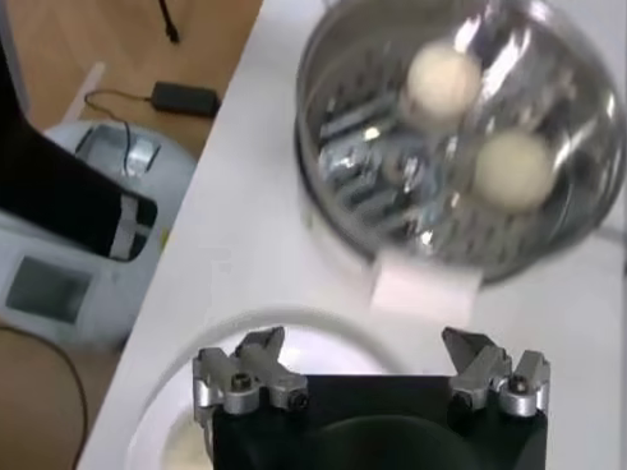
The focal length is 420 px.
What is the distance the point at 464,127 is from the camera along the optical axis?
426 mm

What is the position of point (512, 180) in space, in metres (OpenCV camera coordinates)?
(0.185, -0.050, 0.373)

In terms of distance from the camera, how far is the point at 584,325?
51.5 cm

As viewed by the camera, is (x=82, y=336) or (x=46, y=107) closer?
(x=82, y=336)

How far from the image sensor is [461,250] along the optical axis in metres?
0.385

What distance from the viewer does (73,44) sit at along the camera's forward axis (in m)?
1.542

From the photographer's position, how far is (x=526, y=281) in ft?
1.739

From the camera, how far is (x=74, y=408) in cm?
115.7

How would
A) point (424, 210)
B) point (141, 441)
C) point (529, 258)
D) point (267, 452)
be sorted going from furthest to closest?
point (141, 441), point (424, 210), point (529, 258), point (267, 452)

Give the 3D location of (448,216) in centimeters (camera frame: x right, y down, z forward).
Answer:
(13.1, -1.8, 39.6)

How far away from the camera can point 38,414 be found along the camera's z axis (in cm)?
115.4

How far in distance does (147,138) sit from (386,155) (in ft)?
3.041

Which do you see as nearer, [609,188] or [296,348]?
[609,188]

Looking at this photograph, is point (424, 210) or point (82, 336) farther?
point (82, 336)

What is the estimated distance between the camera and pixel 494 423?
5.33 inches

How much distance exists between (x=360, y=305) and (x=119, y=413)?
0.293m

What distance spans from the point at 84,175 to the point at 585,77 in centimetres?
92.6

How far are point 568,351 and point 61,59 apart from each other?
1742 millimetres

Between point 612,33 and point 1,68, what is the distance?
964mm

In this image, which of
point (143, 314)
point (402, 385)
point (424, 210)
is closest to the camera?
point (402, 385)

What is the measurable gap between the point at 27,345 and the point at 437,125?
1269 mm

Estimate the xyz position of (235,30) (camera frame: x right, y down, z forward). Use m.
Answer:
(-0.285, -0.759, 1.572)

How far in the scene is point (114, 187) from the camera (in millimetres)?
1011
